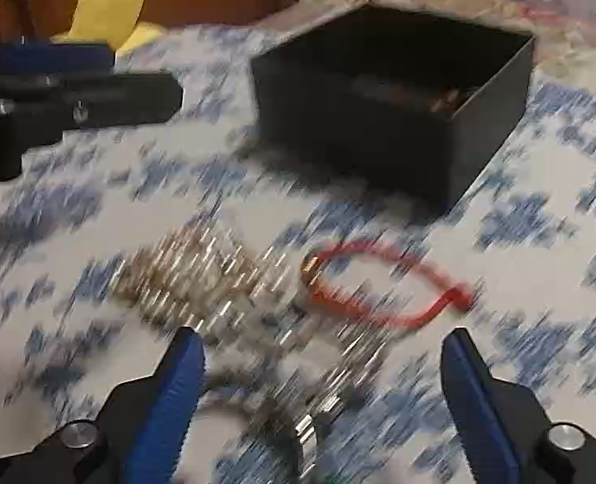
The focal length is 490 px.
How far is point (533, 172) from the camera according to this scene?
25.3 centimetres

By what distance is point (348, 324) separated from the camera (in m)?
0.197

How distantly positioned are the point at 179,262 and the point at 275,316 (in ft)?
0.170

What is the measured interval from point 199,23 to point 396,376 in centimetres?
117.2

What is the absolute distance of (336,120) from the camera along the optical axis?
0.813ft

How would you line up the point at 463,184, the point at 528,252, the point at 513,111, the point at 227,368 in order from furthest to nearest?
the point at 513,111, the point at 463,184, the point at 528,252, the point at 227,368

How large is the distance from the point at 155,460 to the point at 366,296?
13.8cm

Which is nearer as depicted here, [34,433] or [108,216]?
[34,433]

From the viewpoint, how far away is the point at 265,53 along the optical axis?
271 mm

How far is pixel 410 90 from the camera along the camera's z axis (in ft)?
1.097

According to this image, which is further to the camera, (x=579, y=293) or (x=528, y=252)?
(x=528, y=252)

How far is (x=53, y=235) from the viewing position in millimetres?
265

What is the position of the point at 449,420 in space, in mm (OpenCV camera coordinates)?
(53, 63, 161)

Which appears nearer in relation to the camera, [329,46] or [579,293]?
[579,293]

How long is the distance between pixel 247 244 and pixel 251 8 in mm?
1242

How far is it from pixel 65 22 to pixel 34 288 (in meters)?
0.814

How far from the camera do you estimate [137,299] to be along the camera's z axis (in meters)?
0.220

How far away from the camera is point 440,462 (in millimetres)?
150

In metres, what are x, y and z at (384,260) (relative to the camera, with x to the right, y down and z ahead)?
(0.039, 0.008, 0.221)

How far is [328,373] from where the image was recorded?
182 millimetres

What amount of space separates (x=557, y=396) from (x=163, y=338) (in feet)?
0.525

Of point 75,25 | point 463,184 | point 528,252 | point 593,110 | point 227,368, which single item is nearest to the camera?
point 227,368

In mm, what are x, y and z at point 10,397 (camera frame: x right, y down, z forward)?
(-128, 70, 185)
